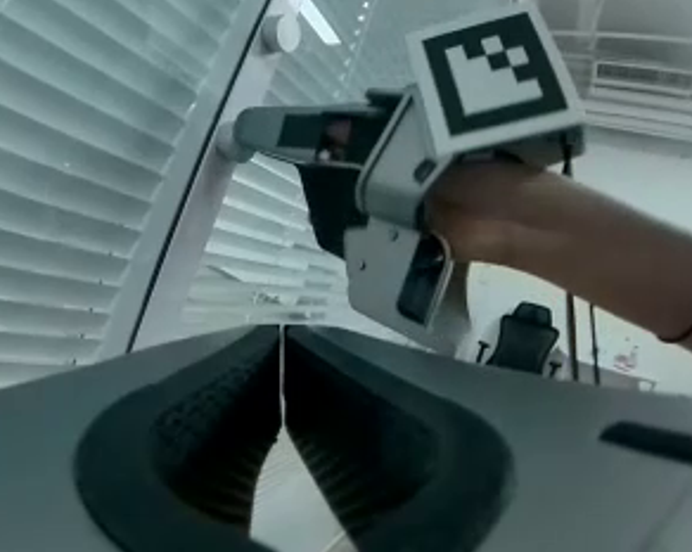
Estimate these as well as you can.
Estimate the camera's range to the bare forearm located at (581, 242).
15.1cm.
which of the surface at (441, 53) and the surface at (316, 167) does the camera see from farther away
That's the surface at (316, 167).
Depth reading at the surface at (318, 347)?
It's roughly 9.9cm from the lens.
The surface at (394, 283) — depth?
About 17.8cm.
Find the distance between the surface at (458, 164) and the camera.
It's about 15.9cm away.
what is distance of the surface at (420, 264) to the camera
Around 17.7cm.
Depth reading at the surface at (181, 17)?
Looks like 18.3cm.
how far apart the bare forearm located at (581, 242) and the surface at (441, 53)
About 10.3cm, straight-line.
